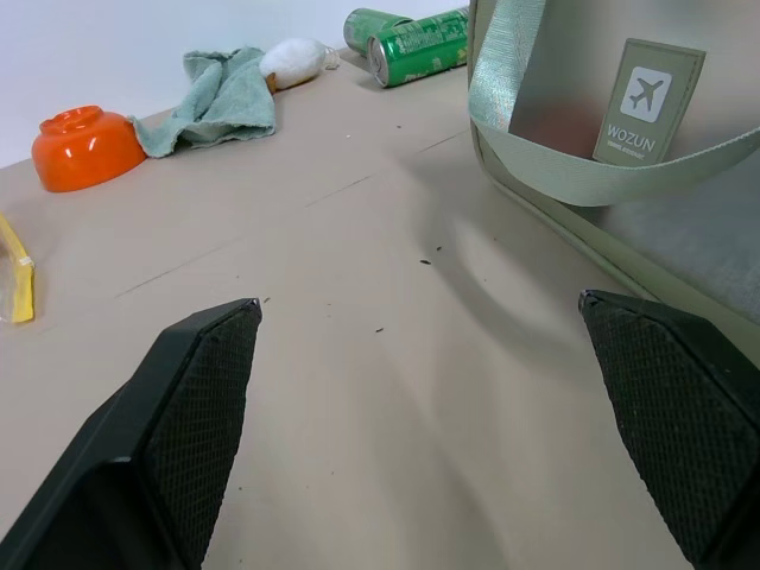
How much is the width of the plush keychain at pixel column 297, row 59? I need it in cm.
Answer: 5.1 cm
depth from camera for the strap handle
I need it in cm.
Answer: 15.9 cm
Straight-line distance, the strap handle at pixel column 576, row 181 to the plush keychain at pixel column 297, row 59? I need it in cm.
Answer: 46.3 cm
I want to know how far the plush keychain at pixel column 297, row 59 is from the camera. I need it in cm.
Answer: 53.3 cm
